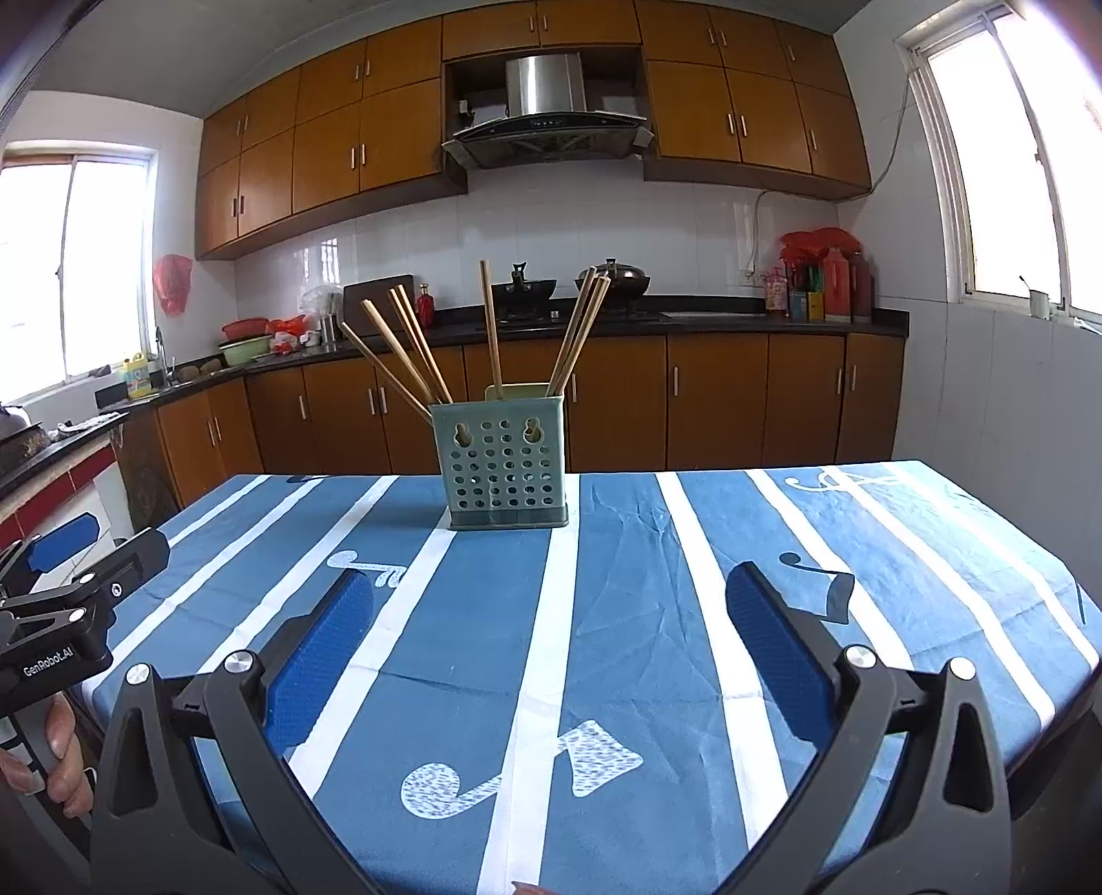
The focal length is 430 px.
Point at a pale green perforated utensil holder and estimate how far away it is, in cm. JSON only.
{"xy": [503, 461], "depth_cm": 42.0}
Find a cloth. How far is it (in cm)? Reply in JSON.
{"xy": [549, 706], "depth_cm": 23.0}
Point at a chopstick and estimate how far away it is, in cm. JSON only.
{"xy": [407, 365], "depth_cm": 37.7}
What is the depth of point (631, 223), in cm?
182.9
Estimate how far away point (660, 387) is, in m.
1.526
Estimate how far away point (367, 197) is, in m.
1.595
